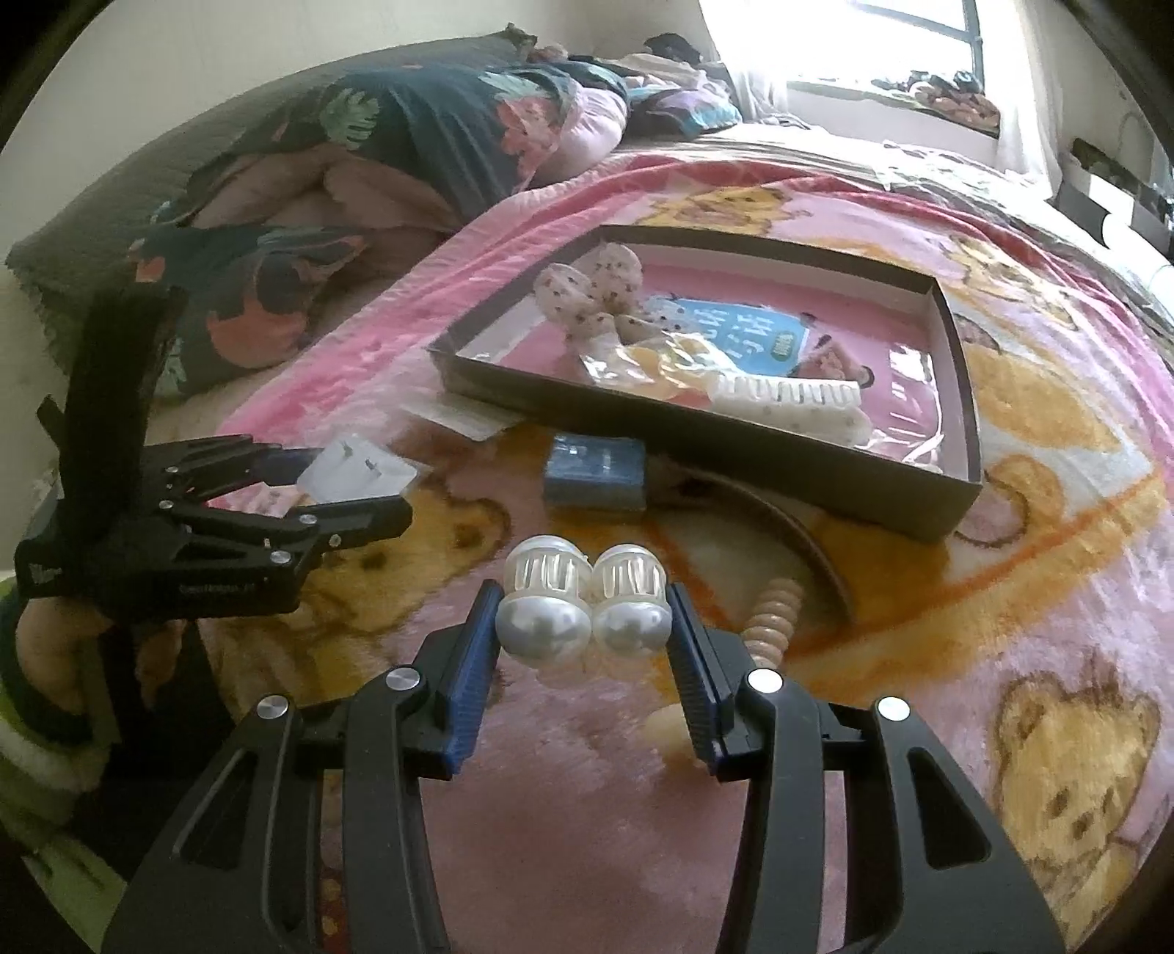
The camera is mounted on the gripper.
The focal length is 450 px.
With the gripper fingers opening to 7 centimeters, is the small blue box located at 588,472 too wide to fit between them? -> No
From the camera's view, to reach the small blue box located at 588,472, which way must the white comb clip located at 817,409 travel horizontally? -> left
